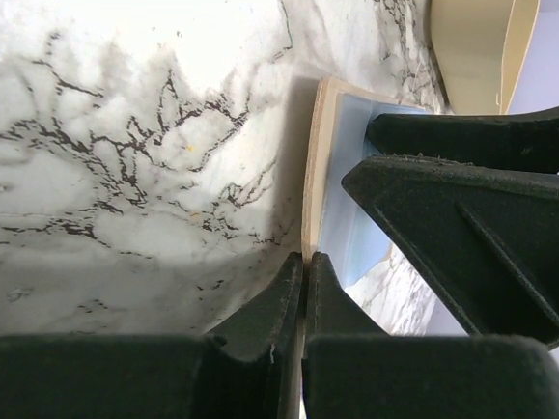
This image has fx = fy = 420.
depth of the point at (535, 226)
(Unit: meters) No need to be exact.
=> Its depth is about 0.12 meters.
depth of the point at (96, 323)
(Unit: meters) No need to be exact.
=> Its depth is about 0.10 meters.
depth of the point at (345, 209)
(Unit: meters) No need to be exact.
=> Its depth is about 0.18 meters.
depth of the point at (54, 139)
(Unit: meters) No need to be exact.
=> Its depth is about 0.08 meters.
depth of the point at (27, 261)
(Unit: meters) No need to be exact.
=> Its depth is about 0.08 meters.
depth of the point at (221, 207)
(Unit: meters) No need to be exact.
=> Its depth is about 0.12 meters.
